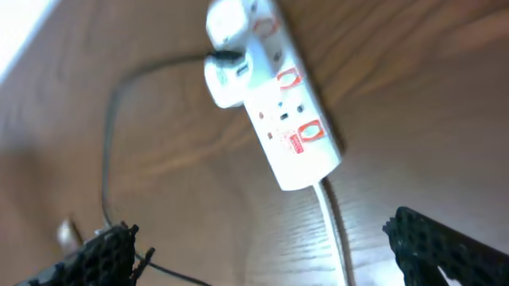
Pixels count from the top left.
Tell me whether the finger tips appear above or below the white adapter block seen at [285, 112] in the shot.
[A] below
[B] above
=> A
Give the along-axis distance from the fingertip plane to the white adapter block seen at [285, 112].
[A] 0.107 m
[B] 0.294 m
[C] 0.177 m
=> C
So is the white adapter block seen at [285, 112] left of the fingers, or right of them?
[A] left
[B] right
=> B
